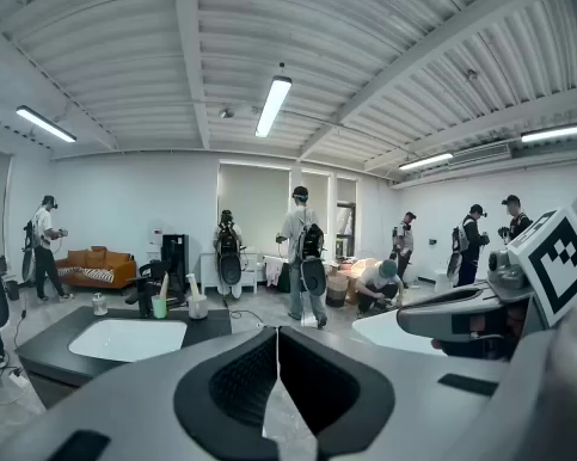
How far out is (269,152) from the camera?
11.284 feet

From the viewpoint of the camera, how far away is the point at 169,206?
2.938 meters

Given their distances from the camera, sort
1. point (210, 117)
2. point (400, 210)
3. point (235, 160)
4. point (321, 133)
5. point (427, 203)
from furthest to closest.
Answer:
point (400, 210) > point (427, 203) > point (235, 160) > point (321, 133) > point (210, 117)

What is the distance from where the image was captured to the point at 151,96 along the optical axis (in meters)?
1.618

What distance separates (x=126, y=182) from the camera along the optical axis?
8.518 ft

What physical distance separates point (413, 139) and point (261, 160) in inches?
117.54

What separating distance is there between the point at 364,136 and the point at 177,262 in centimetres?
394.5

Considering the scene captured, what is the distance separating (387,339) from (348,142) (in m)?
3.403

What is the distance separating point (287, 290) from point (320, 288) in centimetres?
138.5

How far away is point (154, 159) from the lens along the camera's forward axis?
2.819 m

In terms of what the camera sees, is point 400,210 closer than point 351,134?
No

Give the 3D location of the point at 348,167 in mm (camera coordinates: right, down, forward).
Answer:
(1398, -1466, 4054)

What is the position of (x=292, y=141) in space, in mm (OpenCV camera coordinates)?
(87, -1721, 3318)

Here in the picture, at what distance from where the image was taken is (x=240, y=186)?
139.78 inches

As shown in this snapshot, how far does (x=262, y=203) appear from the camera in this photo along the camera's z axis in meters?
3.706

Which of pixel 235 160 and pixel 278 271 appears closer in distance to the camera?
pixel 278 271

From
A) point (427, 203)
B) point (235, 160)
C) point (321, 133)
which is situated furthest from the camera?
point (427, 203)

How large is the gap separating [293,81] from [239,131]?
1435 mm

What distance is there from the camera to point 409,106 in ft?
6.569

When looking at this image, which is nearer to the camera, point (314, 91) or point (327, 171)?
point (314, 91)

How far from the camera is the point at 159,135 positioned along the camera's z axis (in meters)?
2.606

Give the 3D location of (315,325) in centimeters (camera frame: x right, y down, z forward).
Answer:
(35.0, 115.0, 201.9)

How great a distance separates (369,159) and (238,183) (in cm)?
304.8
